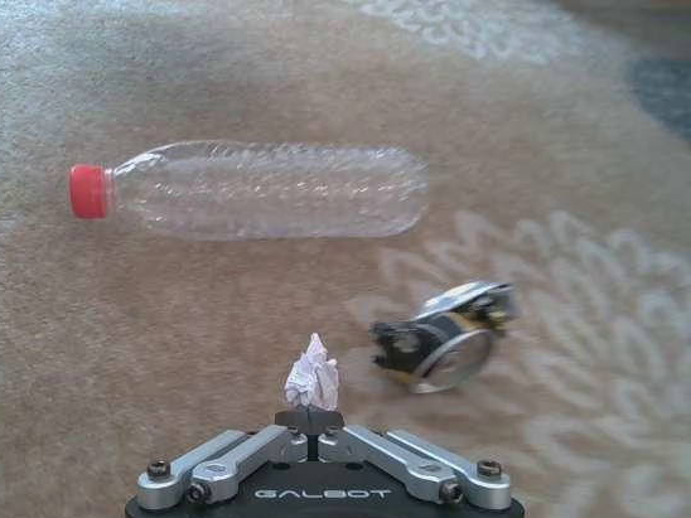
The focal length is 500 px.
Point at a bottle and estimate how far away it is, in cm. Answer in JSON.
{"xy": [196, 189], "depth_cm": 29.8}
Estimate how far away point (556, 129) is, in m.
0.536
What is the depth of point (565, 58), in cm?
67.8
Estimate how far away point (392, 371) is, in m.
0.274
